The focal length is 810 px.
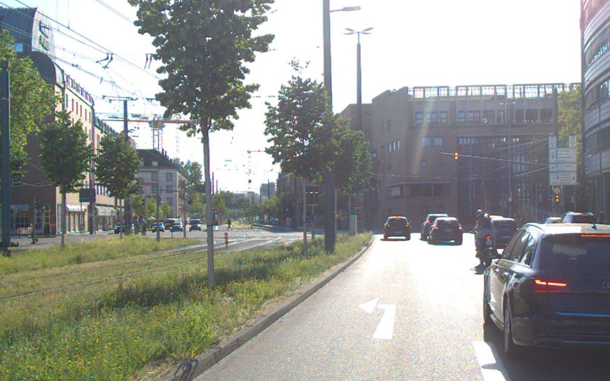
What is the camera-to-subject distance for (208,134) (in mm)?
13900

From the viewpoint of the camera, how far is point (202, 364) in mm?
7860

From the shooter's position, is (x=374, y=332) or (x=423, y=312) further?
(x=423, y=312)

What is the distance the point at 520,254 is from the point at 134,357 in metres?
4.63

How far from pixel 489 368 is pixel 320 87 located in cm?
1740

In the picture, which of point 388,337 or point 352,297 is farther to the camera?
point 352,297

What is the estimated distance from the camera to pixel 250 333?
32.6ft

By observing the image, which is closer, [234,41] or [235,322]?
[235,322]

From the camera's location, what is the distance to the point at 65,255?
34905 millimetres

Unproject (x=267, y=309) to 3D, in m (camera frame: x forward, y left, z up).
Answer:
(12.18, 0.56, -1.70)

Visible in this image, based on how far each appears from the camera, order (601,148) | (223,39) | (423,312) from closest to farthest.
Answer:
(423,312)
(223,39)
(601,148)

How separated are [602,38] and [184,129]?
165ft

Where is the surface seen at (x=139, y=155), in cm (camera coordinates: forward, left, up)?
(4993, 1001, 200)

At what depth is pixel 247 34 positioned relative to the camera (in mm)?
13960

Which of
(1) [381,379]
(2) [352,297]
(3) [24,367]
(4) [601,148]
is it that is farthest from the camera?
(4) [601,148]

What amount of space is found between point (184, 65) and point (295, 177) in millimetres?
12927

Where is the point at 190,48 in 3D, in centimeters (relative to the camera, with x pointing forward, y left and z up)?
(1305, 181, 214)

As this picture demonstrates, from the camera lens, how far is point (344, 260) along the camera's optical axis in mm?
25019

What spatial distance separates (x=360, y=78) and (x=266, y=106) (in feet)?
110

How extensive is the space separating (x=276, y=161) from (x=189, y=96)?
11.9 m

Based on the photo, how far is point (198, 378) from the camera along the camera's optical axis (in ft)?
24.9

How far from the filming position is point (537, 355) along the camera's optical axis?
8185mm

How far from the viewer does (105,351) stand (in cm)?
799
